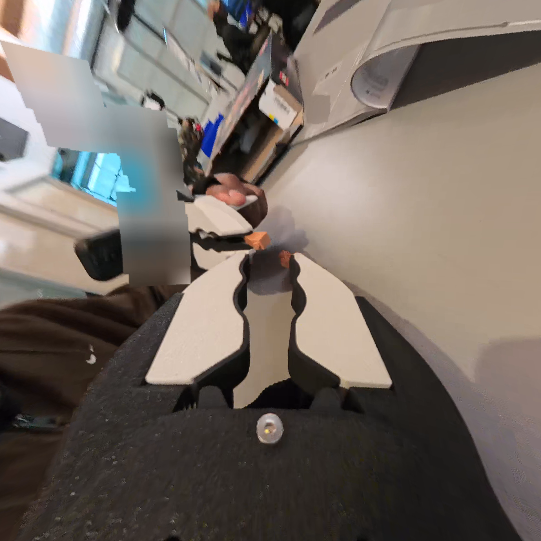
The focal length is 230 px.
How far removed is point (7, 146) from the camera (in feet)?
9.84

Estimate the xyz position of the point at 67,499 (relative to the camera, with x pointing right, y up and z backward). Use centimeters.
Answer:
(-3.8, -4.3, -4.2)

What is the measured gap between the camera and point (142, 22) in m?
2.41

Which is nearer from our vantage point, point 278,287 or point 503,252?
point 503,252

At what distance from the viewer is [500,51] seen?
153mm

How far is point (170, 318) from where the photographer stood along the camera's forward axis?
82mm

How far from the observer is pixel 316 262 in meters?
0.23

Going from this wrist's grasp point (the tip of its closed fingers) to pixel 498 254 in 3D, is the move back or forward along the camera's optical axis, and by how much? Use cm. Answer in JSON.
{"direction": "back", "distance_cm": 2.8}

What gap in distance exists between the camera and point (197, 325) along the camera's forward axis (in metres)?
0.08

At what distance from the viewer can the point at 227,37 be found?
10.460 ft

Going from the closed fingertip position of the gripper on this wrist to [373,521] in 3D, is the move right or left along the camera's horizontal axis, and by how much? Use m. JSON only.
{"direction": "right", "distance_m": 0.018}

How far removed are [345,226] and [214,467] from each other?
20.3cm

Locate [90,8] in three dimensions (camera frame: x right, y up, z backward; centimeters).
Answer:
(-269.0, 392.1, -339.8)

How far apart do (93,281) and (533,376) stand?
10.023 ft

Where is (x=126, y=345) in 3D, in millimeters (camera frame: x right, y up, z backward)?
(-45, -24, -71)

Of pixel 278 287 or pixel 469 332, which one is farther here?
pixel 278 287

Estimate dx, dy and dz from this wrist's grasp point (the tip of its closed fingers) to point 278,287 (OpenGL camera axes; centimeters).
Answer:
(1.0, -2.9, -12.1)

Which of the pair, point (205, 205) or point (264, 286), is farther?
point (264, 286)

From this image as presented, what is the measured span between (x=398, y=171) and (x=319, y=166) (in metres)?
0.12

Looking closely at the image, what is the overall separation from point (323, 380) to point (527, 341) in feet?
0.33

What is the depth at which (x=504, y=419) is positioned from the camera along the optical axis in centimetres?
9.5

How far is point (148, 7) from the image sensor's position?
475.3 cm

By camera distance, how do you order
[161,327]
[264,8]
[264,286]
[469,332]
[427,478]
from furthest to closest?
1. [264,8]
2. [264,286]
3. [469,332]
4. [161,327]
5. [427,478]

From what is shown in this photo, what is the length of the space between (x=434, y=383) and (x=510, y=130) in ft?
0.53

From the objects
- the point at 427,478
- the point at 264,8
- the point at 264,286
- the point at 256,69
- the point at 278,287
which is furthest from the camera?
the point at 264,8

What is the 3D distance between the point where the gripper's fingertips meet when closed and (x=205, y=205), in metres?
0.07

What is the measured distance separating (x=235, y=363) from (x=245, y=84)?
26.11 inches
